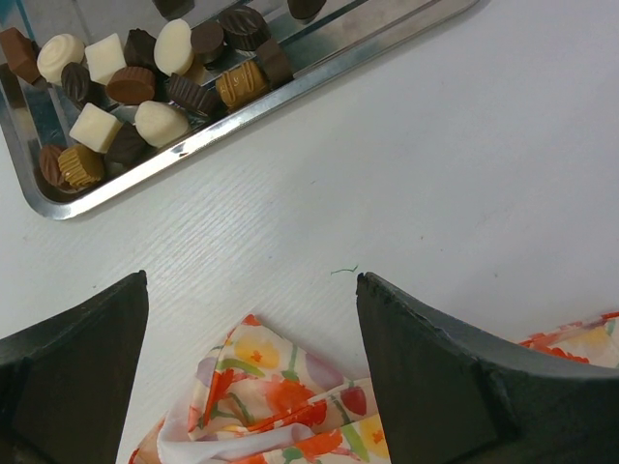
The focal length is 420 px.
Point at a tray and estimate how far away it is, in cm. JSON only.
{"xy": [358, 28], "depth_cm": 26.9}
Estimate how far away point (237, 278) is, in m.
0.27
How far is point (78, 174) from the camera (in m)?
0.28
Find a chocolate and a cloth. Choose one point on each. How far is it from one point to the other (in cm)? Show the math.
Chocolate: at (130, 87), depth ≈ 28.2 cm
Cloth: at (270, 410), depth ≈ 24.4 cm
Gap across the image ≈ 22.3 cm
Depth gap = 28.2 - 24.4 = 3.8 cm
Straight-line distance = √(gap across the image² + depth gap²) = √(22.3² + 3.8²) = 22.6 cm
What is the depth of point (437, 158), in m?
0.25
